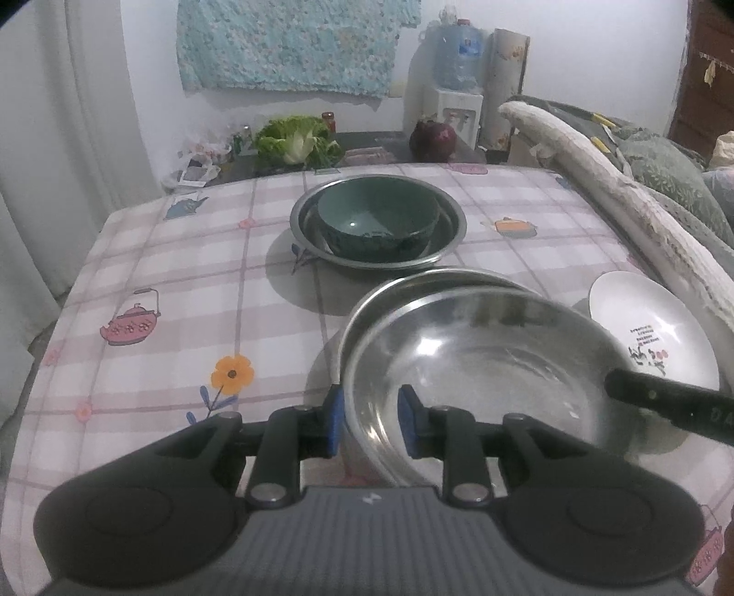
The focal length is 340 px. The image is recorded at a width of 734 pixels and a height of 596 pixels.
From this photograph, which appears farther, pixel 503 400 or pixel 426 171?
pixel 426 171

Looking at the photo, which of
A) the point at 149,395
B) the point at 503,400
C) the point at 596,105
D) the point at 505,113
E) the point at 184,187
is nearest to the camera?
the point at 503,400

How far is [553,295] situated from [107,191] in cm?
178.9

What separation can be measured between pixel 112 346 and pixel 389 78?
200.9 cm

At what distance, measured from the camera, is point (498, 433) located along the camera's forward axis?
9.0cm

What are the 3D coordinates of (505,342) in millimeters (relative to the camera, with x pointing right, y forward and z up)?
(92, 219, -20)

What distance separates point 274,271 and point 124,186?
1577 millimetres

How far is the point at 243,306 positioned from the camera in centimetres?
29.8

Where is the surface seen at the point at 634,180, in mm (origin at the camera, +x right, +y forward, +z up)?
(461, 429, 230)

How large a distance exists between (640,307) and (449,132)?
0.491 m

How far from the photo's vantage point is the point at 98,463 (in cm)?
18.3

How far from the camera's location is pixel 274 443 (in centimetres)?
8.0

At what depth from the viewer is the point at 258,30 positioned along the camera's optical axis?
1.310 m

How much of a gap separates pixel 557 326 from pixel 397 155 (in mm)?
577

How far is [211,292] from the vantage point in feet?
1.016

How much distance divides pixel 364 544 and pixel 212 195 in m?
0.504

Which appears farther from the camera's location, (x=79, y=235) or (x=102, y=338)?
(x=79, y=235)

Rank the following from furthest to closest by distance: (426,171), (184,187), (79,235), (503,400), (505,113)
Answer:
(184,187)
(79,235)
(505,113)
(426,171)
(503,400)

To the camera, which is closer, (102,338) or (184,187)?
(102,338)

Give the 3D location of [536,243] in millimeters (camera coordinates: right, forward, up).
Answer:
(204, 378, 85)

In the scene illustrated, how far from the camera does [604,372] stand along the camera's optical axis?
18.6 centimetres

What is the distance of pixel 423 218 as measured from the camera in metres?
0.319

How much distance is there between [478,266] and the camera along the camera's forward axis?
342 mm
